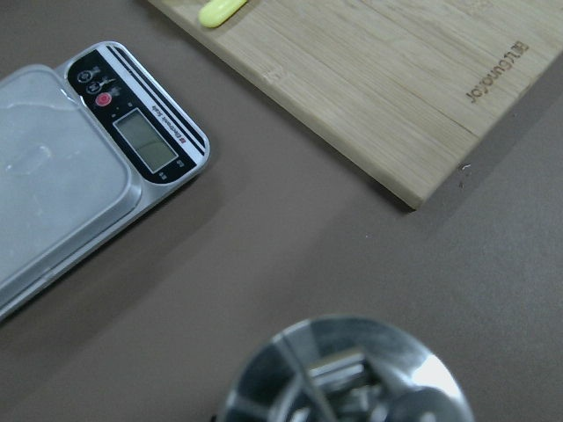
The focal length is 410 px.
(1) How far is point (381, 42) from where the picture was taken (centimetres)? Number only.
Solution: 31.2
(2) what is distance of point (54, 147) to the camera
Report lengths in centimetres. Number only.
Solution: 26.8
(3) distance camera point (379, 107)
Report lengths in centimetres. Number only.
Solution: 29.0
(4) How far does point (331, 250) lie from the point of view of this shot (centimetres)? Number only.
Solution: 26.8
(5) What is the Euclidean distance between point (391, 145) and point (500, 287) (centimetres)? Number only.
Solution: 11.4
